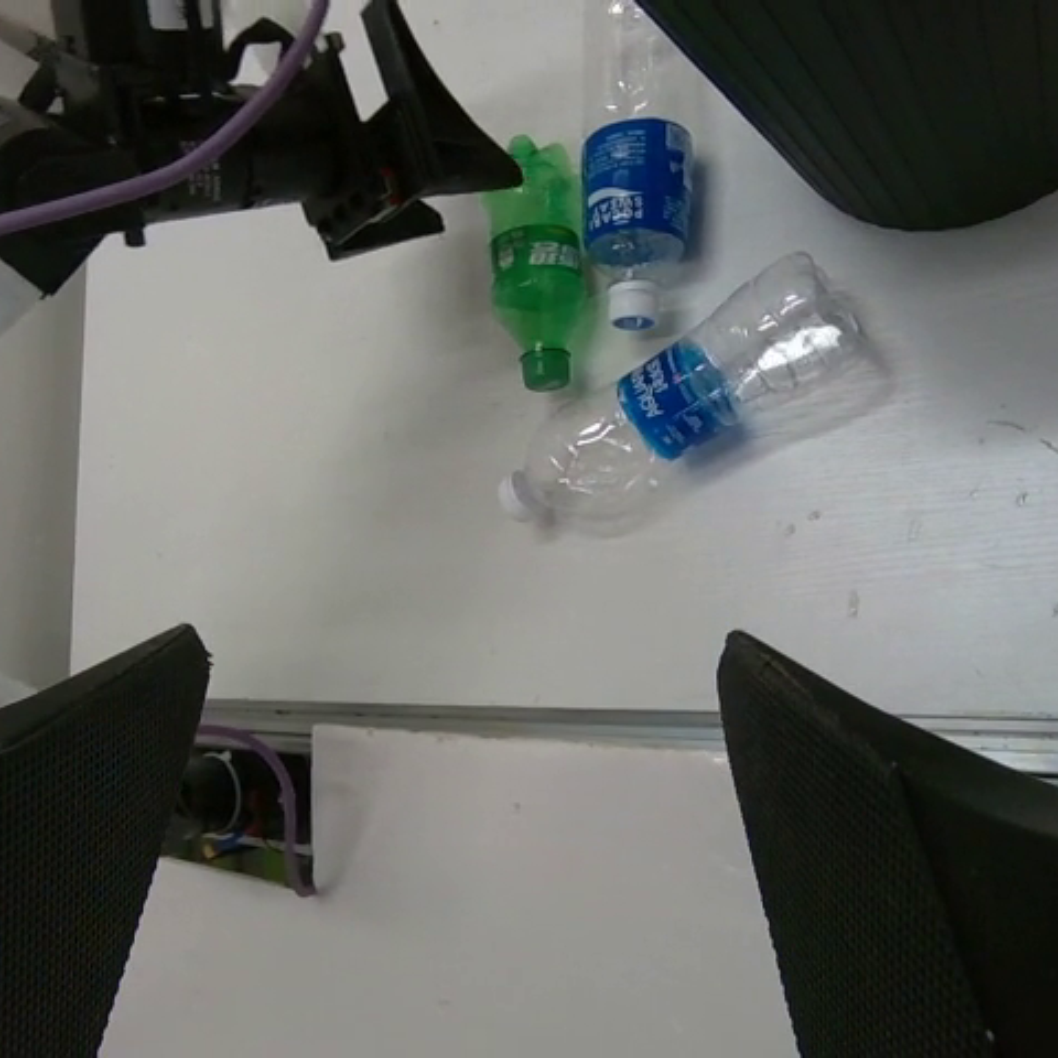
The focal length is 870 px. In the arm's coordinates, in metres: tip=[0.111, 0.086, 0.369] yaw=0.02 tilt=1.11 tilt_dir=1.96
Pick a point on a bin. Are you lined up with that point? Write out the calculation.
Bin: pixel (937, 91)
Where the gripper would land if lowered vertically: (903, 637)
Offset right in the image ≈ 0.049 m
Offset up in the image ≈ 0.199 m
Image right, in the arm's axes = (cos(yaw), sin(yaw)) = (cos(0.02), sin(0.02)) = (1.000, 0.020)
Image up, in the arm's axes = (-sin(yaw), cos(yaw)) = (-0.020, 1.000)
Move = offset right × image right + offset up × image up = 0.049 × (1.000, 0.020) + 0.199 × (-0.020, 1.000) = (0.045, 0.200) m
Target = tip + move = (0.111, 0.086) + (0.045, 0.200) = (0.156, 0.286) m
Length of the move = √(0.045² + 0.200²) = 0.205 m
Lined up (within 0.02 m)? 0.205 ≥ 0.02, so no
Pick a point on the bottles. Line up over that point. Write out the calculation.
Bottles: pixel (695, 397)
Where the gripper would land if lowered vertically: (903, 637)
Offset right in the image ≈ -0.090 m
Offset up in the image ≈ 0.128 m
Image right, in the arm's axes = (cos(yaw), sin(yaw)) = (cos(0.02), sin(0.02)) = (1.000, 0.020)
Image up, in the arm's axes = (-sin(yaw), cos(yaw)) = (-0.020, 1.000)
Move = offset right × image right + offset up × image up = -0.090 × (1.000, 0.020) + 0.128 × (-0.020, 1.000) = (-0.093, 0.126) m
Target = tip + move = (0.111, 0.086) + (-0.093, 0.126) = (0.018, 0.212) m
Length of the move = √((-0.093)² + 0.126²) = 0.157 m
Lined up to begin with (within 0.02 m)? 0.157 ≥ 0.02, so no
